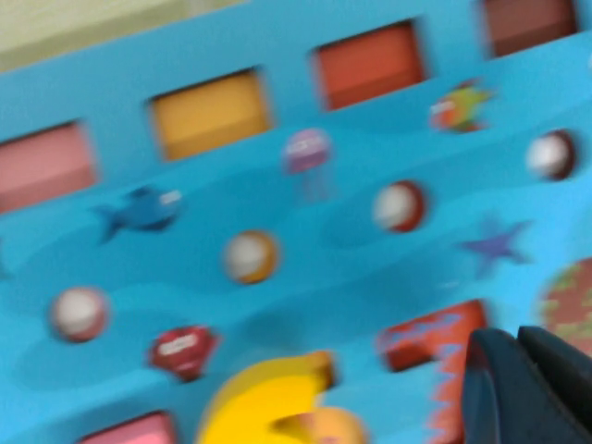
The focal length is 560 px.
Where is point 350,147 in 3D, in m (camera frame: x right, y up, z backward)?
(0.012, 0.018, -0.125)

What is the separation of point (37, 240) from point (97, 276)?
14mm

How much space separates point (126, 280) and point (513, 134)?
0.306 feet

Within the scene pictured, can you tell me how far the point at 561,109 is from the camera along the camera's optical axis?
0.431 ft

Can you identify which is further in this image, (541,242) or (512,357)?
(541,242)

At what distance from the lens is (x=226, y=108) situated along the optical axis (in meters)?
0.123

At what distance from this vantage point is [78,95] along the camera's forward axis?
117mm

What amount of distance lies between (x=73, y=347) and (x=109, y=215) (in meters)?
0.030

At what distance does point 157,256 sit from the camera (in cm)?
12.3

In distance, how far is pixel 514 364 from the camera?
0.096 m

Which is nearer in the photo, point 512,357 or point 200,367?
point 512,357

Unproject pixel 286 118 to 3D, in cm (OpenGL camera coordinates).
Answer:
(-0.3, 2.4, -12.3)

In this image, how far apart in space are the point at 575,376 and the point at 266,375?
59 millimetres

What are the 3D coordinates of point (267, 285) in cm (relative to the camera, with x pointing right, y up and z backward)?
(-0.7, -1.3, -12.7)

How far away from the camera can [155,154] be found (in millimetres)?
120

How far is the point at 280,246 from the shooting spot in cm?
12.6

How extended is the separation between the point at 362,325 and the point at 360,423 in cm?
2.4

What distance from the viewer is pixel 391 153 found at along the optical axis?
0.127m

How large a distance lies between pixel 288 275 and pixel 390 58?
5.4cm

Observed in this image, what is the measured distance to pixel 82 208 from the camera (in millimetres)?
120
